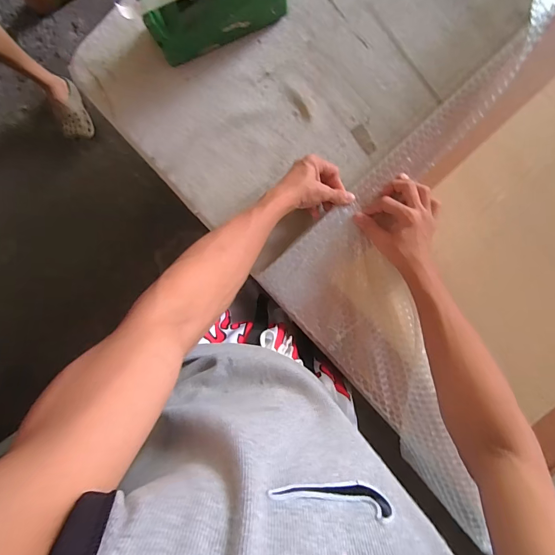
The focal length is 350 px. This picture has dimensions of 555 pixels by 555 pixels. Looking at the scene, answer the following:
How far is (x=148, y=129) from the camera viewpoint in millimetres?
556

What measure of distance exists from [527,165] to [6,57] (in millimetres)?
1386

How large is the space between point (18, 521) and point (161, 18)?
1.876ft

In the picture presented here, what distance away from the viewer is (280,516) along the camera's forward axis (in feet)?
0.612

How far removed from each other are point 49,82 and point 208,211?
105.4 centimetres

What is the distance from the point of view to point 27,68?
109.8 cm

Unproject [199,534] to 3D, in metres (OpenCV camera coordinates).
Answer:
(-0.034, 0.112, 0.164)

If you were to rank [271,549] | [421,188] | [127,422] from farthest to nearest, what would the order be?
[421,188] > [127,422] > [271,549]

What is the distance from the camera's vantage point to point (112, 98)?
559mm

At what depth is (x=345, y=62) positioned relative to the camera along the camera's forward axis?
515 millimetres

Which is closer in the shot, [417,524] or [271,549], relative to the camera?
[271,549]

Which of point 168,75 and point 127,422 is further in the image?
point 168,75

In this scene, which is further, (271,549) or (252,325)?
(252,325)

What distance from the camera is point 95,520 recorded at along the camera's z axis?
6.27 inches

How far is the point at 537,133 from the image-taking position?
470 millimetres

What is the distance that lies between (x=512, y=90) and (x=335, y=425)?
19.85 inches

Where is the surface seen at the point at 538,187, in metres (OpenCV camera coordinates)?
(0.373, -0.130, 0.475)

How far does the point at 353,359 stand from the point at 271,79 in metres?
0.453

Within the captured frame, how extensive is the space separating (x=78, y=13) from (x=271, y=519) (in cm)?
178.8

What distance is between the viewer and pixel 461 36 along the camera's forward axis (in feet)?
1.602

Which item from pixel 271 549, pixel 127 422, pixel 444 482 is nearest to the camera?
pixel 271 549

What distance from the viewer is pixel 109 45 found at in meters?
0.553

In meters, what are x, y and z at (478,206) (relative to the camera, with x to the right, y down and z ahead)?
(0.296, -0.106, 0.494)
